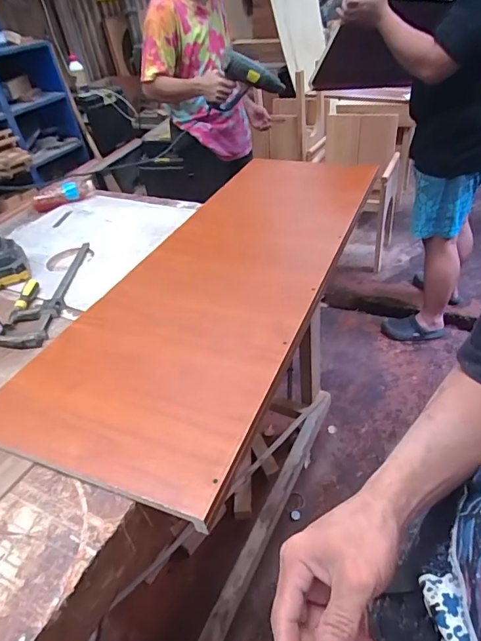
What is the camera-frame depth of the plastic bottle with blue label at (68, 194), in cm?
131.9
